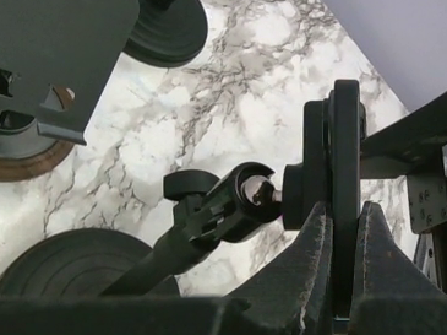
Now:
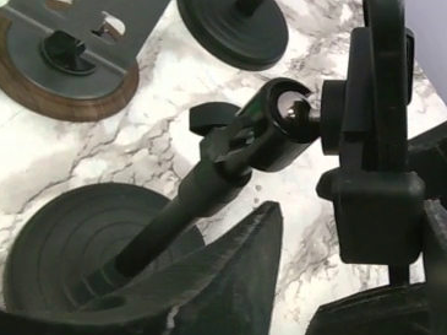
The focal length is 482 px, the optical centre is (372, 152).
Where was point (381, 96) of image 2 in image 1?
moved
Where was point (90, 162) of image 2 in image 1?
[58, 215]
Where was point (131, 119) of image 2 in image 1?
[82, 157]
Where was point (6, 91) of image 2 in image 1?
out of view
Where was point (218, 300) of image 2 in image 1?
on the gripper
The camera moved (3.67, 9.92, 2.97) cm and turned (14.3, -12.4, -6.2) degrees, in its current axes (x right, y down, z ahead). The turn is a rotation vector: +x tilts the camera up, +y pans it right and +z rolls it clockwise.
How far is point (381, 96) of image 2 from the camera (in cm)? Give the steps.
Same point in image 1: it moved, so can't triangulate
Depth by eye ≈ 11.4 cm
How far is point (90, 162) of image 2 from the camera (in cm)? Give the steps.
Same point in image 1: (58, 215)
Lens distortion: too large to triangulate
Depth by eye ≈ 30.9 cm
